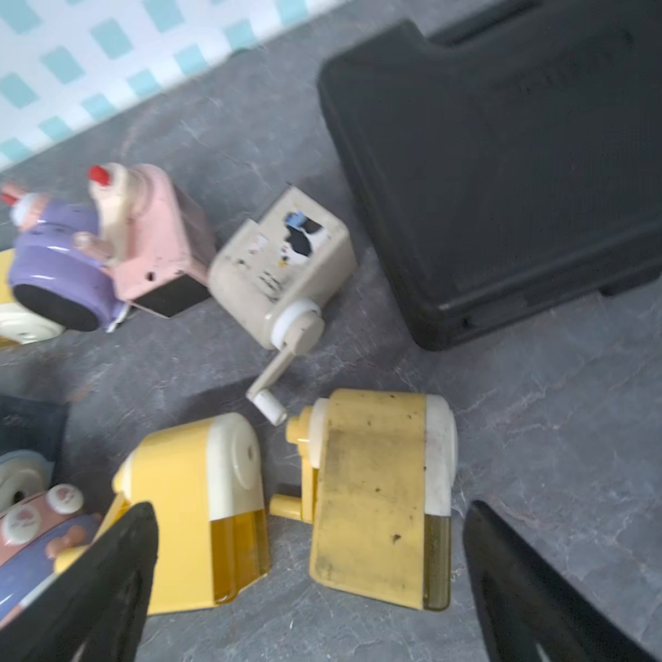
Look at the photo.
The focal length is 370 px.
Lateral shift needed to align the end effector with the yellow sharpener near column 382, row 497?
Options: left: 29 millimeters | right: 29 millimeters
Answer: right: 29 millimeters
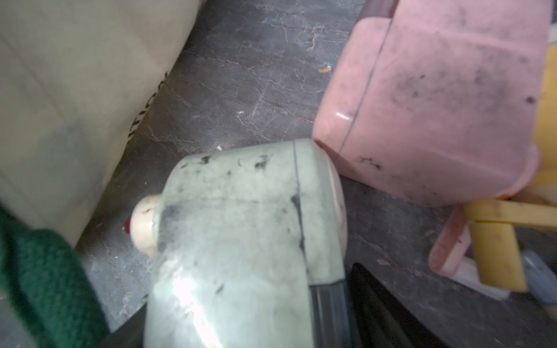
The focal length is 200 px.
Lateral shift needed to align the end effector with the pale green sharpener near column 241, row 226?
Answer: Left: 11 millimeters
